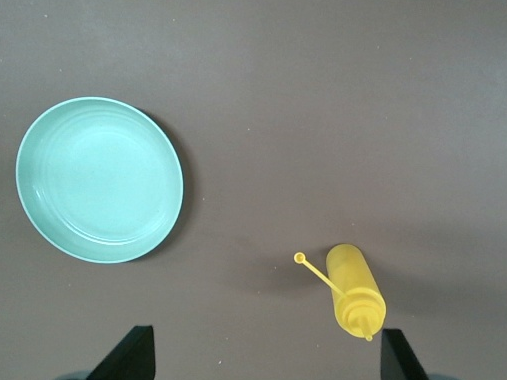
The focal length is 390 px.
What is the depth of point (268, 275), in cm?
49.7
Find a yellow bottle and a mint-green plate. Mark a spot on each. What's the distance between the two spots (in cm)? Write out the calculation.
Yellow bottle: pixel (359, 304), depth ≈ 34.1 cm
Mint-green plate: pixel (99, 178), depth ≈ 47.2 cm
Offset across the image ≈ 32.0 cm
Depth offset = 47.2 − 34.1 = 13.1 cm
Straight-line distance = √(offset across the image² + depth offset²) = √(32.0² + 13.1²) = 34.6 cm
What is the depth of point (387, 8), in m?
0.436
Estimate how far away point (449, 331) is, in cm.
50.7
